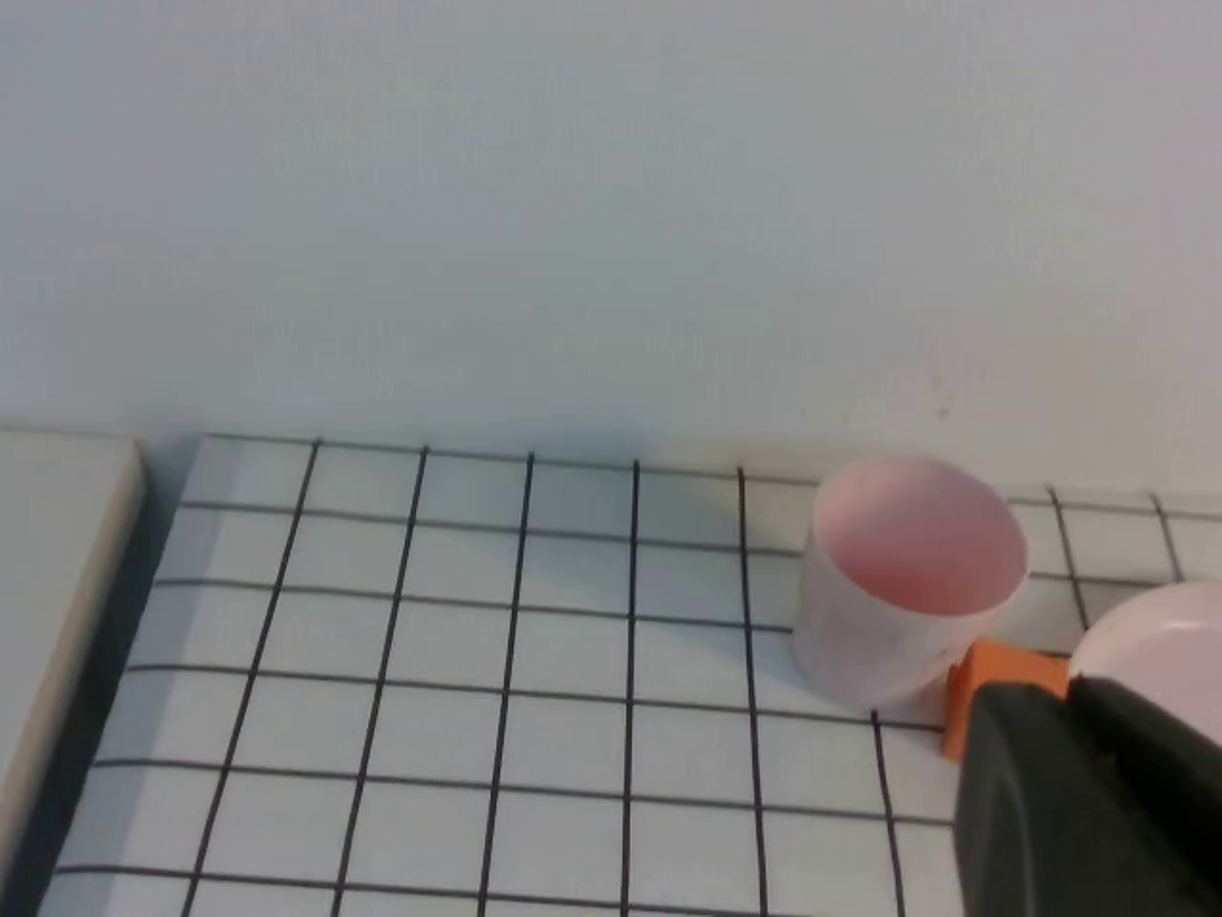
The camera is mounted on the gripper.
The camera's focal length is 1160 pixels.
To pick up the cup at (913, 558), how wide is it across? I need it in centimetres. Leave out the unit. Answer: 7.5
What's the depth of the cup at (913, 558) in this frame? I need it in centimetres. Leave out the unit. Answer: 48.1
